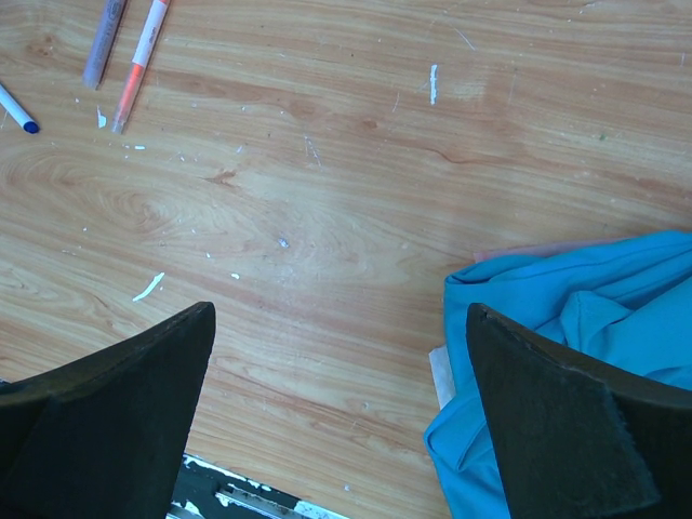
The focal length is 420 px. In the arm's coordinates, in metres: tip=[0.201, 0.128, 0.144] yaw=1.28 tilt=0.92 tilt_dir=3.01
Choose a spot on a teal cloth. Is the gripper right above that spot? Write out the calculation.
Teal cloth: pixel (599, 300)
Going straight down, the gripper lands at: (372, 293)
Gap right in the picture: about 0.123 m
Gap up in the picture: about 0.000 m
Picture right, in the arm's axes = (cos(yaw), sin(yaw)) = (cos(1.28), sin(1.28)) = (0.287, 0.958)
Picture up, in the arm's axes = (-sin(yaw), cos(yaw)) = (-0.958, 0.287)
Move = gap right * picture right + gap up * picture up = 0.123 * (0.287, 0.958) + 0.000 * (-0.958, 0.287) = (0.035, 0.118) m
Target = tip + move = (0.201, 0.128) + (0.035, 0.118) = (0.236, 0.246) m
Length of the move = sqrt(0.035^2 + 0.118^2) = 0.123 m
Lined up (within 0.02 m)? 0.123 >= 0.02, so no
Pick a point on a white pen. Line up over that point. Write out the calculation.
White pen: pixel (23, 118)
Going straight down, the gripper lands at: (372, 293)
Gap right in the picture: about -0.280 m
Gap up in the picture: about 0.136 m
Picture right, in the arm's axes = (cos(yaw), sin(yaw)) = (cos(1.28), sin(1.28)) = (0.287, 0.958)
Picture up, in the arm's axes = (-sin(yaw), cos(yaw)) = (-0.958, 0.287)
Move = gap right * picture right + gap up * picture up = -0.280 * (0.287, 0.958) + 0.136 * (-0.958, 0.287) = (-0.211, -0.229) m
Target = tip + move = (0.201, 0.128) + (-0.211, -0.229) = (-0.010, -0.101) m
Length of the move = sqrt((-0.211)^2 + (-0.229)^2) = 0.311 m
Already lined up (within 0.02 m)? 0.311 >= 0.02, so no
